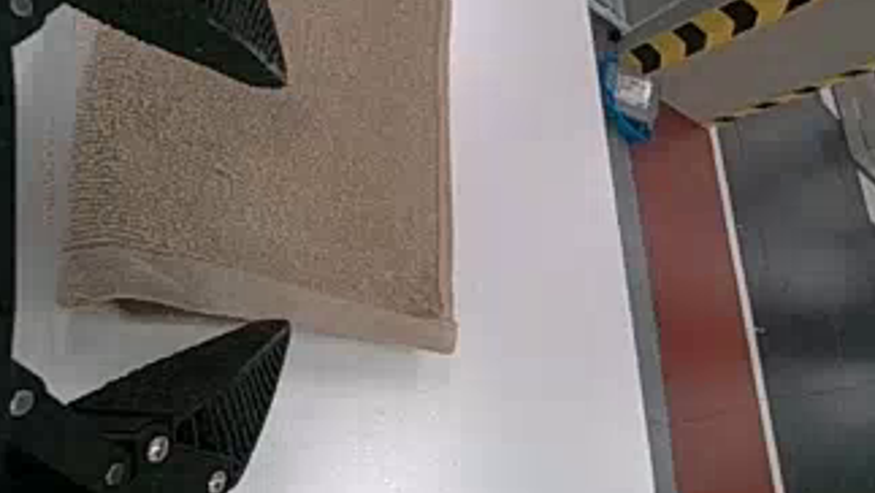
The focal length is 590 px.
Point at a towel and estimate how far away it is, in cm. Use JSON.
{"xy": [261, 196], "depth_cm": 23.8}
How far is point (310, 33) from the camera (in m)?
0.282
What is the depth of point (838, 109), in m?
6.116
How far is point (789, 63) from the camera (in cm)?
239.2
